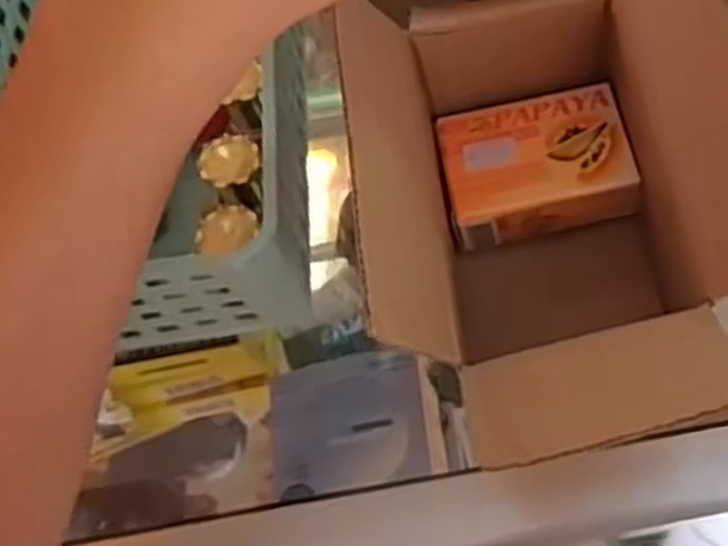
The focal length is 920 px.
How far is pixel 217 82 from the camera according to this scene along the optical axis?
0.725ft

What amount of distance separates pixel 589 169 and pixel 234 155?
0.450ft

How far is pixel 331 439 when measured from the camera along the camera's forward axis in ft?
1.596

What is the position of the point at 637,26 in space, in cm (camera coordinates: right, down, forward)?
(9.7, -8.8, 31.1)

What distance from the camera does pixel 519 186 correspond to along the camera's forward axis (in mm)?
352

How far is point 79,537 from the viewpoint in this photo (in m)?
0.499

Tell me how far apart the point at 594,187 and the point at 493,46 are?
0.067 m

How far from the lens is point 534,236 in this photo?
0.362 metres

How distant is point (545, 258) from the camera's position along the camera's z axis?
364 millimetres

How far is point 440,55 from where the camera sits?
0.343m

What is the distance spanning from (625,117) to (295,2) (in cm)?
17.8

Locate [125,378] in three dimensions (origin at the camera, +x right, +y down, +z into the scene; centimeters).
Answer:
(-13.3, 5.8, 57.7)

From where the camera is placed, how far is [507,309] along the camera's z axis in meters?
0.370

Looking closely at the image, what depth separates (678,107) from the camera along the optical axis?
0.974ft

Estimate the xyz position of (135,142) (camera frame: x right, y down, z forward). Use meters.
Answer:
(-0.051, -0.031, 0.222)
